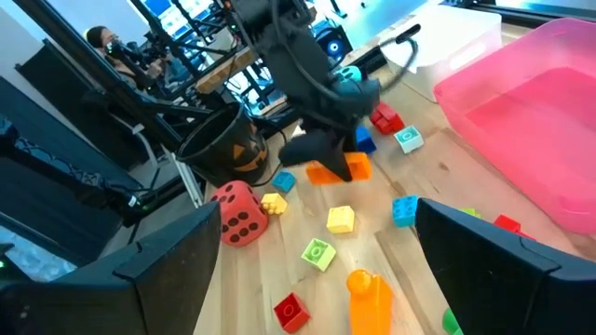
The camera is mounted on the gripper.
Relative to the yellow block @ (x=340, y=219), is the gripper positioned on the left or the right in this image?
Left
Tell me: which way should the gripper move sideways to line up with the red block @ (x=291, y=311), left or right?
Left
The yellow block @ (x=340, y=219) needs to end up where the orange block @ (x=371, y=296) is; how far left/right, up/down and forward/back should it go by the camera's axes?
1.4 centimetres right, 5.7 centimetres down, 12.0 centimetres back
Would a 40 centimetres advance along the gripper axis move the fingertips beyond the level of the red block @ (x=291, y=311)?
Yes
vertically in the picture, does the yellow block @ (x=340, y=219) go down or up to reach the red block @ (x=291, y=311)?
Down
